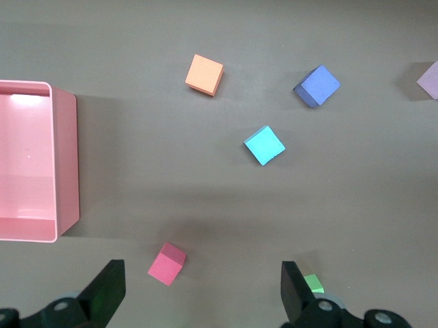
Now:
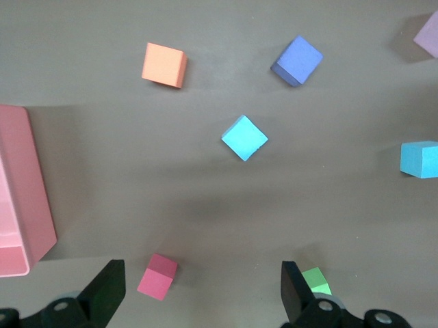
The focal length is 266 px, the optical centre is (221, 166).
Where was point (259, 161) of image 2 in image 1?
[273, 169]
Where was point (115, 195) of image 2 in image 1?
[140, 183]
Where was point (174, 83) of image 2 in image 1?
[212, 91]
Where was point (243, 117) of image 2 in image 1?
[267, 127]
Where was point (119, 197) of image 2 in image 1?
[143, 186]
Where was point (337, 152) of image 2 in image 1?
[342, 169]
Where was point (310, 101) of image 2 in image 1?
[324, 122]
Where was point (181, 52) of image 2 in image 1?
[221, 66]
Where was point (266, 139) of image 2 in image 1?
[284, 148]
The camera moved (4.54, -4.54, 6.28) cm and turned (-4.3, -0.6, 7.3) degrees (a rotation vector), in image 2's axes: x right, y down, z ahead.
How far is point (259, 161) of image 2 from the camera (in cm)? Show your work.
Match in image 1: (273, 169)
Lens distortion: small
Corrected for the turn = (273, 169) rotated by (4.3, 0.6, -7.3) degrees = (275, 142)
Shift in y = 142 - 161 = -19 px
Pixels from centre = 142 - 166 = -24 px
Depth = (focal length * move down - pixels from centre * move ahead) / shift = (266 * (-4.54) - (-24) * 6.28) / (-19) = (-1207.64 - (-150.72)) / (-19) = -1056.92 / (-19) = 55.6 cm
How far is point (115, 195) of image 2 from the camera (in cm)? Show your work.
Match in image 1: (140, 183)
Lens distortion: small
Corrected for the turn = (140, 183) rotated by (4.3, 0.6, -7.3) degrees = (145, 173)
Shift in x = 145 - 115 = 30 px
Pixels from centre = 145 - 221 = -76 px
Depth = (focal length * move right - pixels from centre * move ahead) / shift = (266 * 4.54 - (-76) * 6.28) / 30 = (1207.64 - (-477.28)) / 30 = 1684.92 / 30 = 56.2 cm
